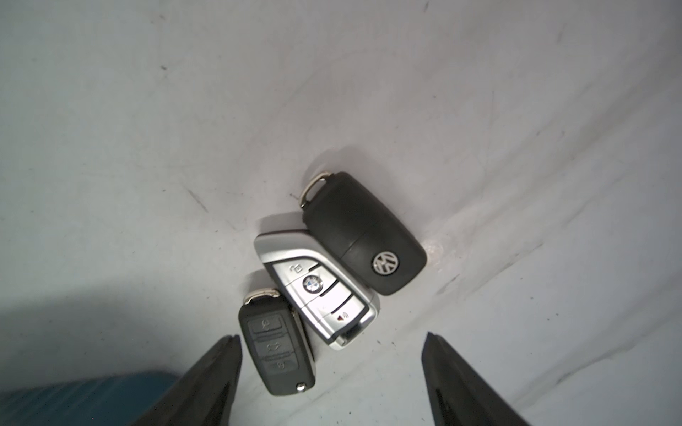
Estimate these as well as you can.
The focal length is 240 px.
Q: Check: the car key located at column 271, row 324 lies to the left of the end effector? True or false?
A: True.
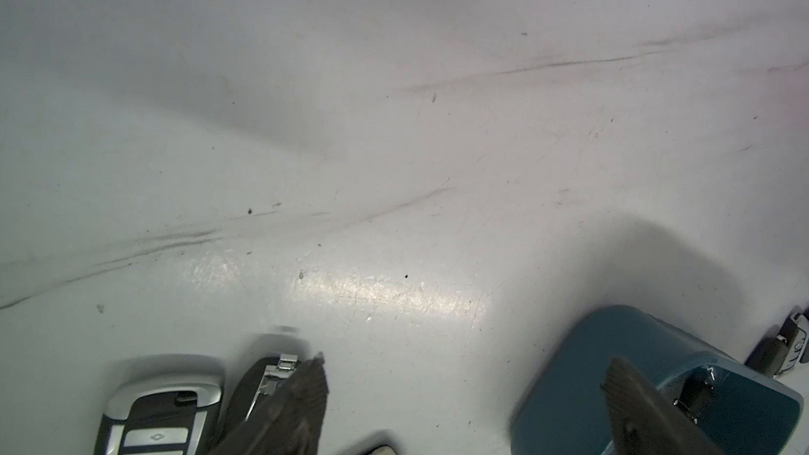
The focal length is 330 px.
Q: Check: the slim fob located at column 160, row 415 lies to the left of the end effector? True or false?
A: True.
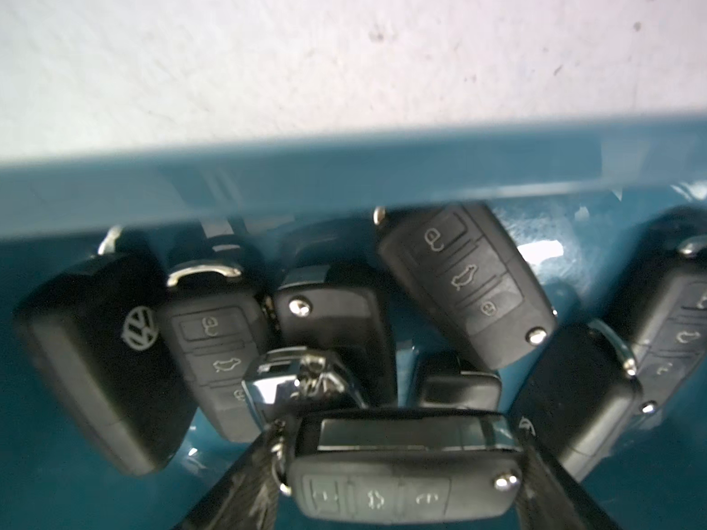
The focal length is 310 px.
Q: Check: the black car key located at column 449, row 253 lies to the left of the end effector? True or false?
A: False.
